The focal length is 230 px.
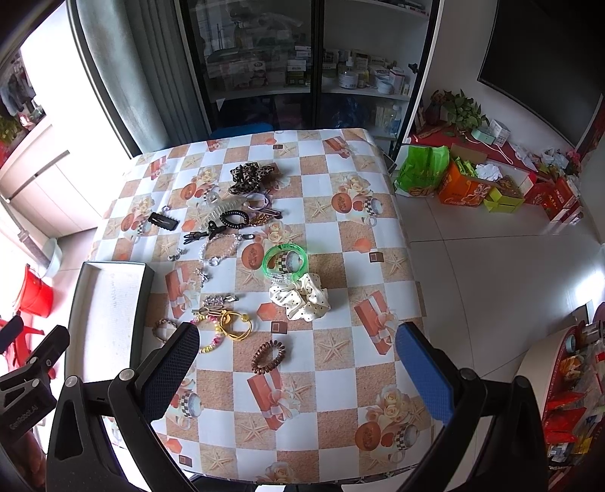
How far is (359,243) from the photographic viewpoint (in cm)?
41.6

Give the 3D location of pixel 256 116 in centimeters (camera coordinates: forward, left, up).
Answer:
(92.5, 18.2, 65.6)

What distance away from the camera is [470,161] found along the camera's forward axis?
1.001 m

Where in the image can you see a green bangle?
(284, 259)

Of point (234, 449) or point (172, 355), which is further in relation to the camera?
point (234, 449)

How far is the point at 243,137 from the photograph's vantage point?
0.585 meters

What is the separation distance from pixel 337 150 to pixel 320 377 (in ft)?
1.647

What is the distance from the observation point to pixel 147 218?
1.526 feet

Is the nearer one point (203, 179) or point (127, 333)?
point (127, 333)

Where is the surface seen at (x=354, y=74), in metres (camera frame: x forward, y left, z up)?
(0.718, -0.240, 0.761)

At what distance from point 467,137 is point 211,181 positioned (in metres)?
1.501

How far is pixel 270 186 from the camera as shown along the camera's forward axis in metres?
0.490

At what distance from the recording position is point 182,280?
39.7 cm

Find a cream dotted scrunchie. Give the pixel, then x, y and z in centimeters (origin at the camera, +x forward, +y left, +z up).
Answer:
(302,297), at (34.6, -0.9, -5.7)

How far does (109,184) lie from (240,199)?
67.3 cm

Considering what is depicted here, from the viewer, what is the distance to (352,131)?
57.8cm

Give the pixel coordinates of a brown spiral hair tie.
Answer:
(270, 357)

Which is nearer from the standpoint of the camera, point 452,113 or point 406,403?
point 406,403

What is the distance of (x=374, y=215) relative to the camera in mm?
438

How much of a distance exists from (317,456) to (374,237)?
15.46 inches
